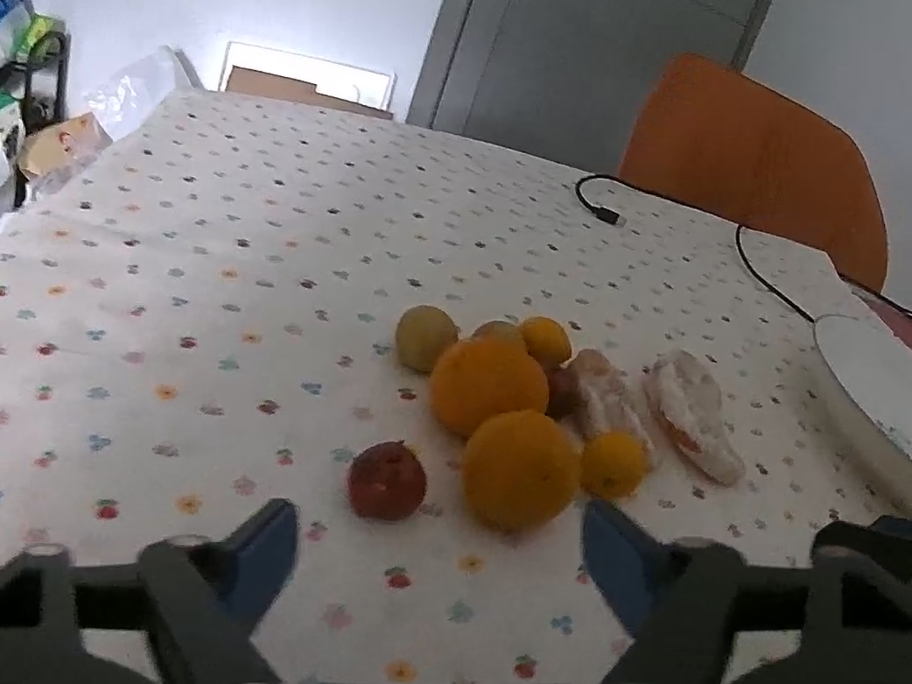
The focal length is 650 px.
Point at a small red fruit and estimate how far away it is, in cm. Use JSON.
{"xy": [385, 476], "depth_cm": 19.7}
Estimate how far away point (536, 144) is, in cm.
174.2
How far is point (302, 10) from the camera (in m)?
1.482
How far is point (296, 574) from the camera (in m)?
0.175
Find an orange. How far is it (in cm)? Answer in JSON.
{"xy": [482, 377], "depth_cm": 22.6}
